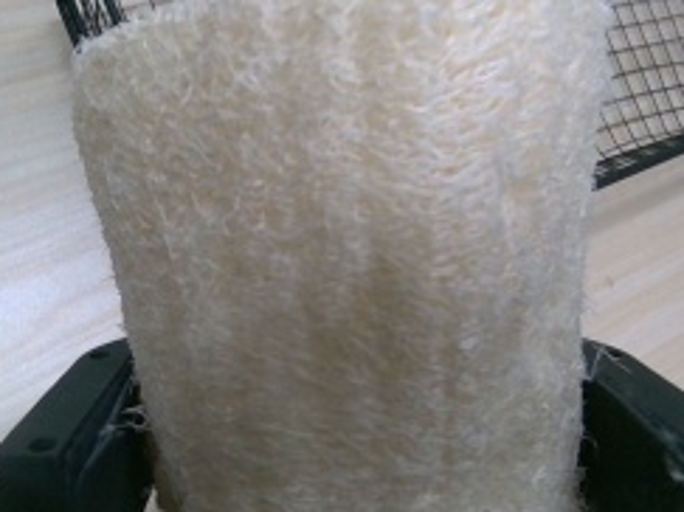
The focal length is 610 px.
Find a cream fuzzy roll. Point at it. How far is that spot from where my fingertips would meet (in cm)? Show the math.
Where the fingertips would meet: at (342, 378), depth ≈ 11.4 cm
Cream fuzzy roll: at (336, 144), depth ≈ 4.6 cm
Forward = object depth - fingertip depth = 4.6 - 11.4 = -6.8 cm
Right of the fingertips ≈ -0.6 cm
Down from the fingertips ≈ -2.2 cm
Distance = √(forward² + right² + down²) = √((-6.8)² + (-0.6)² + (-2.2)²) = 7.2 cm
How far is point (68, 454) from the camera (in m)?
0.067
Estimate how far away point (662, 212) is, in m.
0.331
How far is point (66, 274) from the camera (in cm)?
23.2
